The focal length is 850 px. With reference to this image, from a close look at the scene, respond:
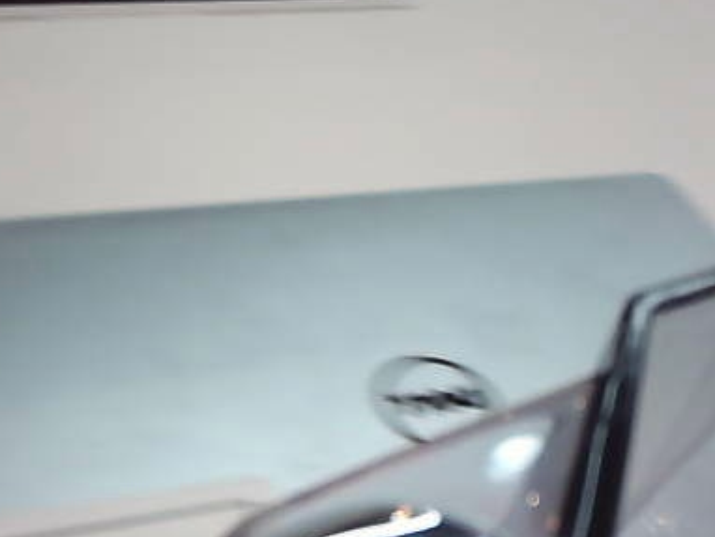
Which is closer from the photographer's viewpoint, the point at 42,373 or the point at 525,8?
the point at 42,373

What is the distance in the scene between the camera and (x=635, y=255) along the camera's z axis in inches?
14.11

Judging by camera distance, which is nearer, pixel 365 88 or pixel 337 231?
pixel 337 231

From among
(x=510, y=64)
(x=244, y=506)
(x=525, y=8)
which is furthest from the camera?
(x=525, y=8)

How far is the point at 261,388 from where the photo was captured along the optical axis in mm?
276

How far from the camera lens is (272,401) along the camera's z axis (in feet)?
0.895

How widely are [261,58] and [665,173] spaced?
0.744 ft

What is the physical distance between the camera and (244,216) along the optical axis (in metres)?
0.343

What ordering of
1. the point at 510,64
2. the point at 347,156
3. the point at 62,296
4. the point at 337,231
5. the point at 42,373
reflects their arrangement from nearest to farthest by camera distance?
the point at 42,373
the point at 62,296
the point at 337,231
the point at 347,156
the point at 510,64

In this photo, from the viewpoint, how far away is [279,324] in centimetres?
30.0

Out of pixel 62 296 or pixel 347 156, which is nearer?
pixel 62 296

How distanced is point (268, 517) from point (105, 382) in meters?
0.071

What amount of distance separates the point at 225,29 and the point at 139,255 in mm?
235

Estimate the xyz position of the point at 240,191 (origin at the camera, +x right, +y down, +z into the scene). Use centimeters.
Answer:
(-5.4, -3.5, 39.0)

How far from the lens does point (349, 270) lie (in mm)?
327

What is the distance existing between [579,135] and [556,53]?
0.095m

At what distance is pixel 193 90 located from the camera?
0.451 m

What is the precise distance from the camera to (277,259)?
0.326 metres

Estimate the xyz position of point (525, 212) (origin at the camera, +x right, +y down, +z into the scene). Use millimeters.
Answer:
(72, -24, 371)

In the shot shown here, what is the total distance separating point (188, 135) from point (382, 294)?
0.156m

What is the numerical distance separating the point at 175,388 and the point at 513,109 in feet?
0.930

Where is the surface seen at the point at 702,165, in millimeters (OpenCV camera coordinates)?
(181, -54, 460)

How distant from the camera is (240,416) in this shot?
0.876 feet
